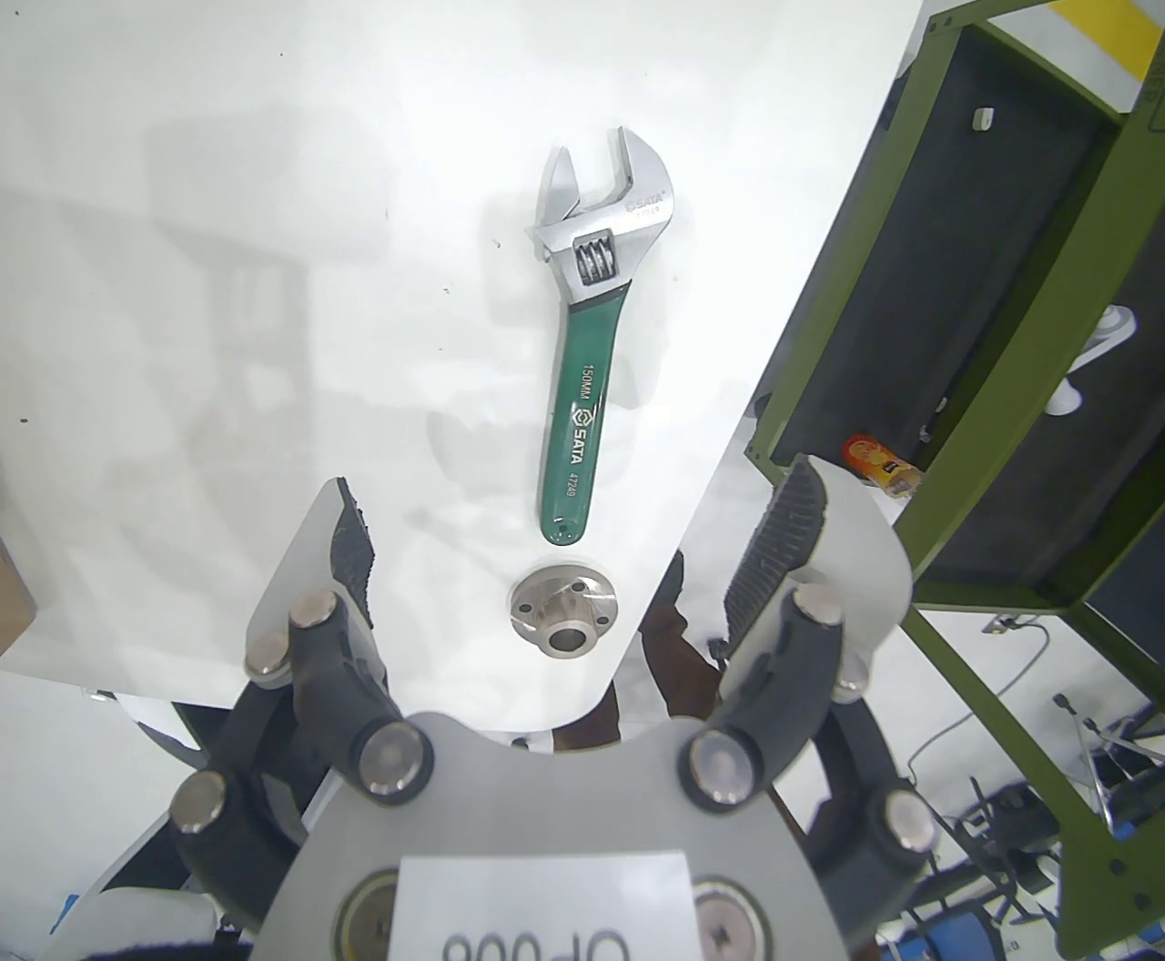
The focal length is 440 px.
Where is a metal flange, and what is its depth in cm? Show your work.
Position in the image: (561, 612)
Edges: (524, 579), (603, 636)
Span in pixels = sqrt((603 - 524)^2 + (636 - 579)^2) = 97 px
Physical span: about 4.7 cm
Depth = focal length * physical span / span in pixels = 440 * 4.7 / 97 = 21.3 cm
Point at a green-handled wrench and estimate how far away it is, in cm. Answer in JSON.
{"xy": [589, 362], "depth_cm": 15.3}
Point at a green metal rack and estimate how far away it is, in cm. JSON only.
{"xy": [1003, 319], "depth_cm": 68.4}
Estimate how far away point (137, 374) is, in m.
0.151
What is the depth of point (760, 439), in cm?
77.3
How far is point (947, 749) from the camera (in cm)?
187.7
